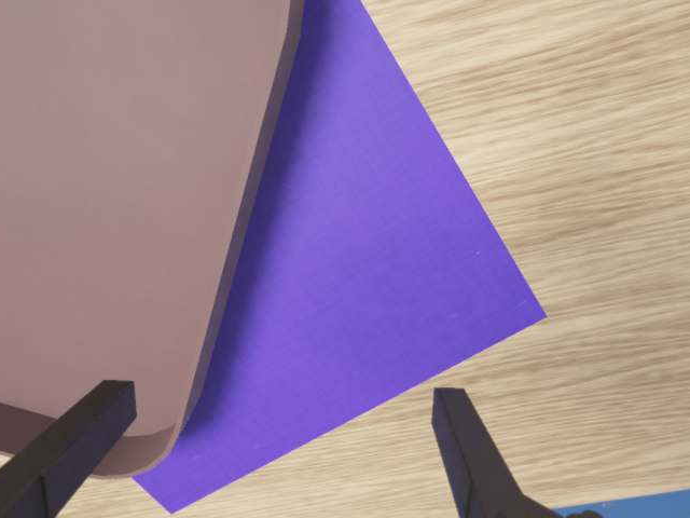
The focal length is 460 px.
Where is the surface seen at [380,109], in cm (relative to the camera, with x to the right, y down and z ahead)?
(1.7, -7.1, 22.1)

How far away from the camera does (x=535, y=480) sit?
297mm

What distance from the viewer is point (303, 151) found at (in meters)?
0.23

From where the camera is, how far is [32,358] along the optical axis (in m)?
0.28

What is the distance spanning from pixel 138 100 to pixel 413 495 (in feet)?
0.94

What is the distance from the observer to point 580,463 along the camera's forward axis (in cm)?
29.0

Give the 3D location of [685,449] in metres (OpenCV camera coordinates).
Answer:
(0.213, 0.119, 0.282)

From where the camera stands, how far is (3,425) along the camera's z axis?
0.918 feet

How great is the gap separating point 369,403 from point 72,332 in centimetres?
17.8

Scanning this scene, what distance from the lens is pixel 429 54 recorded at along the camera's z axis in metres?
0.21

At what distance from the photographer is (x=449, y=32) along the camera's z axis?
207 mm

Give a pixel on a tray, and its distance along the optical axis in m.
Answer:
(78, 205), 0.244 m

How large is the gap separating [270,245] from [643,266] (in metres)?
0.20

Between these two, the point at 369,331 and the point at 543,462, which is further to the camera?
the point at 543,462

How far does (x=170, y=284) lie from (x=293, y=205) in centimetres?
8.2

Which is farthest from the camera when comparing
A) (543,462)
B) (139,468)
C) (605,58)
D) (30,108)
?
(543,462)

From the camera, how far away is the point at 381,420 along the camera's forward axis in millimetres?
287
